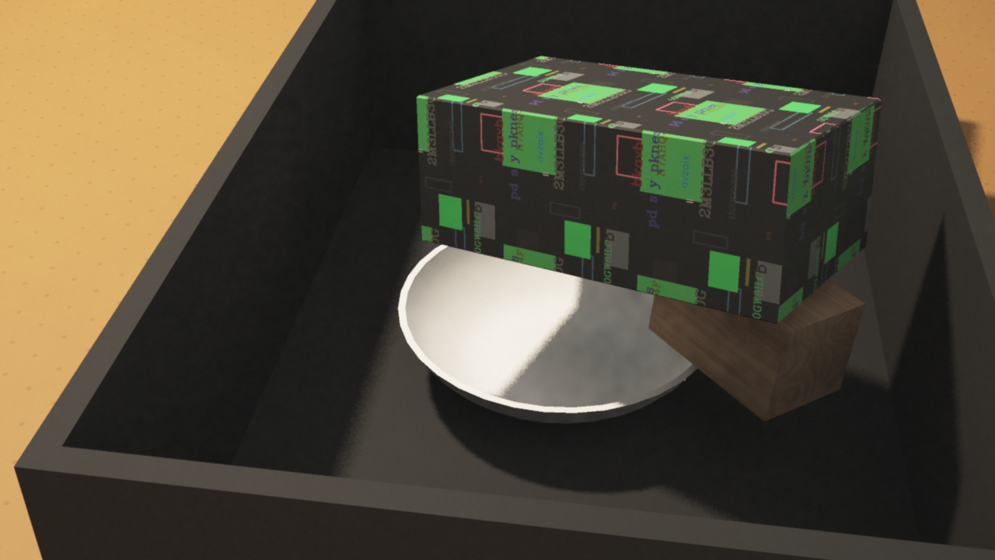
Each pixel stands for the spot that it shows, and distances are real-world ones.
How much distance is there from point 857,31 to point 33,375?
0.45 meters

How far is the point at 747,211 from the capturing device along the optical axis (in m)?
0.42

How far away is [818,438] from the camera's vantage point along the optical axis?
523 mm

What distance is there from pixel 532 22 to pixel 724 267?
0.898 feet

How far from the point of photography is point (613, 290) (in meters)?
0.59

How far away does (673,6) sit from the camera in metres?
0.64

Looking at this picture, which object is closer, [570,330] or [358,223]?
[570,330]

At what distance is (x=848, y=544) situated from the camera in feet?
1.05

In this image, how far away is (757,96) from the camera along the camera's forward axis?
47.8cm

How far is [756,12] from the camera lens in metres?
0.64

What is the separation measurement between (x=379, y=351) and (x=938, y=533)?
0.840 ft

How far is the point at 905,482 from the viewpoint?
1.648ft

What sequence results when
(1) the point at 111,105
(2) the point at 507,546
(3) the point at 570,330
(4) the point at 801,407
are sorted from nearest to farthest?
(2) the point at 507,546
(4) the point at 801,407
(3) the point at 570,330
(1) the point at 111,105

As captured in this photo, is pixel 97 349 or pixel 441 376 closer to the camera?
pixel 97 349

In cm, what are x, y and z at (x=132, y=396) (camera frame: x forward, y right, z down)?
(39.4, -11.9, 3.8)

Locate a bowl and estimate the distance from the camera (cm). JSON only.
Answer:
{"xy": [535, 338], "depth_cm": 56.9}

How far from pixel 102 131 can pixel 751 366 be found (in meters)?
0.45

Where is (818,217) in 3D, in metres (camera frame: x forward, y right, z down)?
(0.439, 0.117, -0.023)
